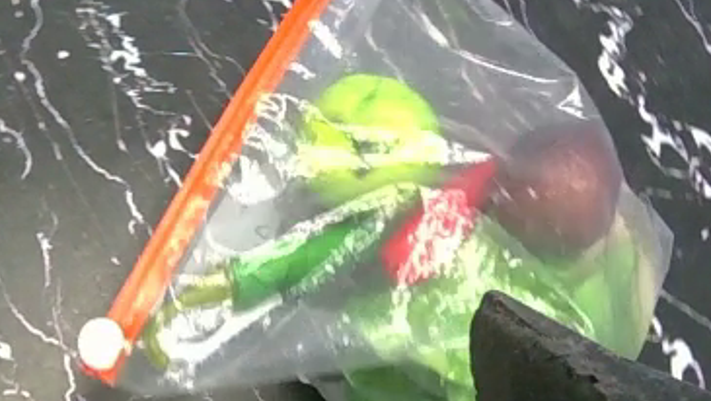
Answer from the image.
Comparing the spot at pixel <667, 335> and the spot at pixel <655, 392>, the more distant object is the spot at pixel <667, 335>.
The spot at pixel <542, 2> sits 573mm from the camera.
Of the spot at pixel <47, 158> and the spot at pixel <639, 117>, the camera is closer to the spot at pixel <47, 158>.
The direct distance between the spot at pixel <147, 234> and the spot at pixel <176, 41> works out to 116mm.
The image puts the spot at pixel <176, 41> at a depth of 464mm.
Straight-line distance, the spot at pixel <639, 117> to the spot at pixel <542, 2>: 96mm.
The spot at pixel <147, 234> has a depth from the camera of 417mm.
